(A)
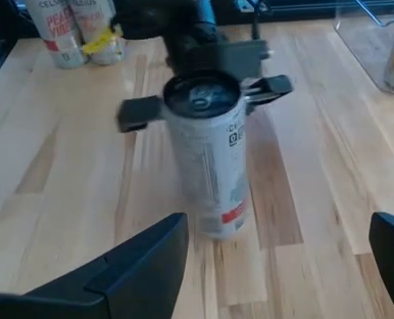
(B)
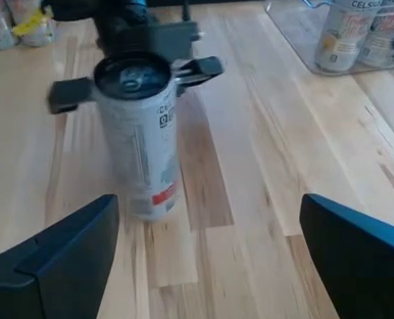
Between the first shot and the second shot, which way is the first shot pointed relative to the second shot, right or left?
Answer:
Left.
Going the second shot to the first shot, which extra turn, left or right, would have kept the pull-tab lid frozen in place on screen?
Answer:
Right.
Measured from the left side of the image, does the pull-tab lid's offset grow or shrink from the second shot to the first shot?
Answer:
Grow.
